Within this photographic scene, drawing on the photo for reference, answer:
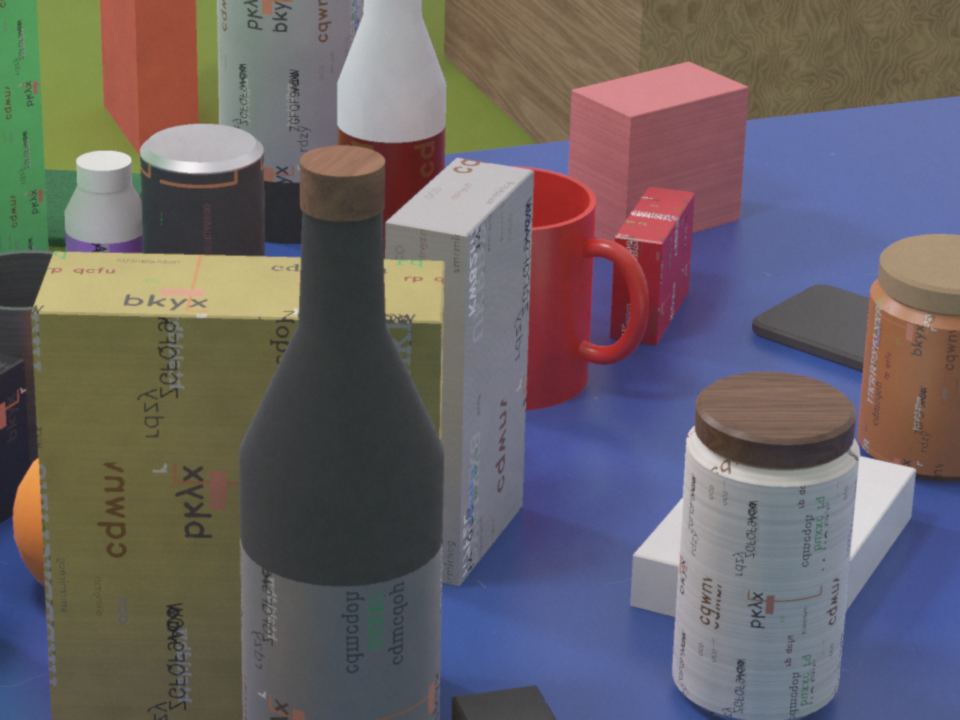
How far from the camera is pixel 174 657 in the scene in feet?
3.81

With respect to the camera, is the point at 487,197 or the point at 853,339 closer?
the point at 487,197

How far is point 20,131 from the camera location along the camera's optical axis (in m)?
1.49

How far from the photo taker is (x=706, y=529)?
1174 millimetres

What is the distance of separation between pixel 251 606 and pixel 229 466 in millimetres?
103

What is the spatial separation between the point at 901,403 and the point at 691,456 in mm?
259

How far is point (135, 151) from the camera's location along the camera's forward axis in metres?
3.58

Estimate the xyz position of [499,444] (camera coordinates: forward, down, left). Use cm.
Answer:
(132.8, 4.0, -0.9)

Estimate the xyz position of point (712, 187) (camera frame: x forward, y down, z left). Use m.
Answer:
(1.700, -0.106, -0.142)

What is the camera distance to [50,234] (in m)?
1.58

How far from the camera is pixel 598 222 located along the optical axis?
1686 millimetres

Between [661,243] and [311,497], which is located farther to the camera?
[661,243]

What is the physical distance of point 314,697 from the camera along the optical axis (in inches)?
40.55

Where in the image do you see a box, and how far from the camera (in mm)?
[658,258], 1533 mm

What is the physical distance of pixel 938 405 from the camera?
4.567 ft

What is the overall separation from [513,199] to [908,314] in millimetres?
228

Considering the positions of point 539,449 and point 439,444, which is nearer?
point 439,444

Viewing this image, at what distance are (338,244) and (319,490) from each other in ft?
0.29
